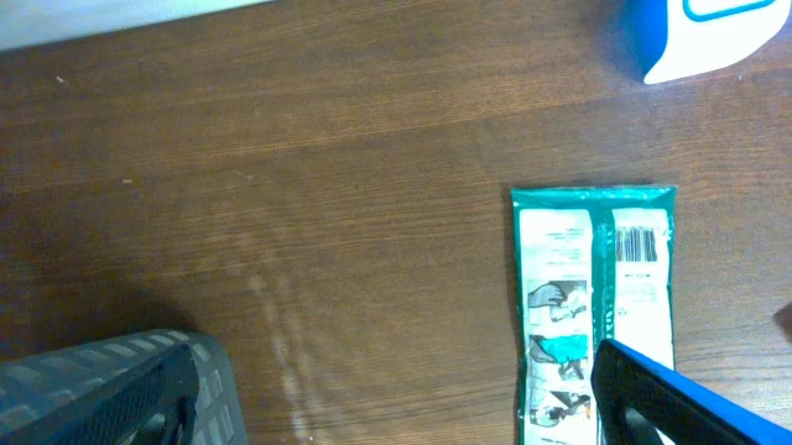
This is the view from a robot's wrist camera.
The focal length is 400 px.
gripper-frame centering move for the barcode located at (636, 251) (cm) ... 20.7 to the right, 10.2 down
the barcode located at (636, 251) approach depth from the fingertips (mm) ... 230
